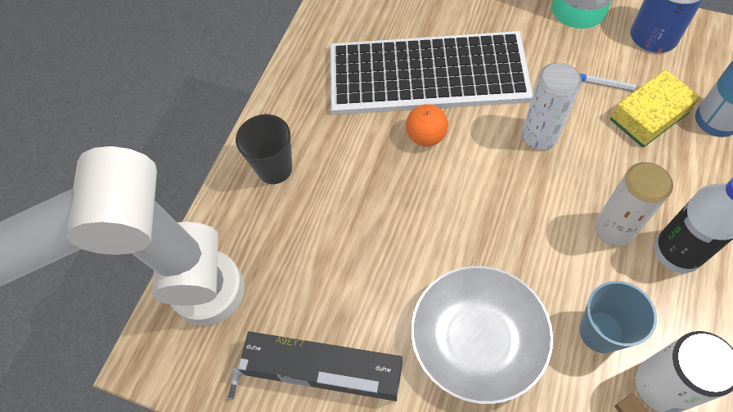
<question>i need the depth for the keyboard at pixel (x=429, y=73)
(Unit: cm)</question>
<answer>93.0 cm</answer>
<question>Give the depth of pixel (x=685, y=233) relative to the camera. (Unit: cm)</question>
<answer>72.0 cm</answer>
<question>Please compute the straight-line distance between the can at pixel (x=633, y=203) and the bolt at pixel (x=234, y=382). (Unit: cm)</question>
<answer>51.7 cm</answer>
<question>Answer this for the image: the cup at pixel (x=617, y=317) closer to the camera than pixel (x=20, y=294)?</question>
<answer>Yep</answer>
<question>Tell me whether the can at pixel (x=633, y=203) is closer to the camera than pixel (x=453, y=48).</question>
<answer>Yep</answer>
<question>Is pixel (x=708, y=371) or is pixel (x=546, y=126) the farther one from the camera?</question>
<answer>Pixel (x=546, y=126)</answer>
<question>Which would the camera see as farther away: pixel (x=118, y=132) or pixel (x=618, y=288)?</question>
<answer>Pixel (x=118, y=132)</answer>
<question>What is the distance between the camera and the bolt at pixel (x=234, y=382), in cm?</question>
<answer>74.2 cm</answer>
